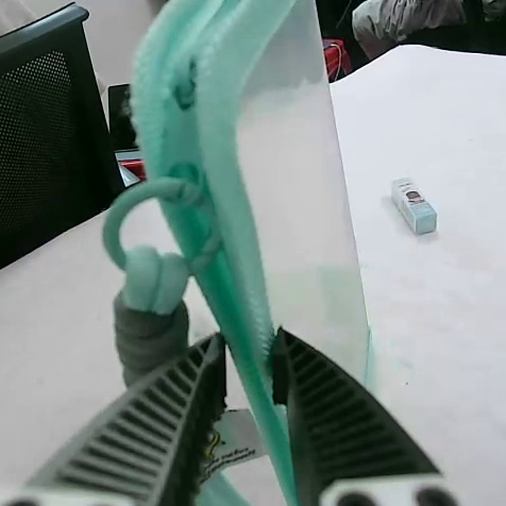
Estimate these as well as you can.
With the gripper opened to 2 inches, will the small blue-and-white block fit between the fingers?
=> Yes
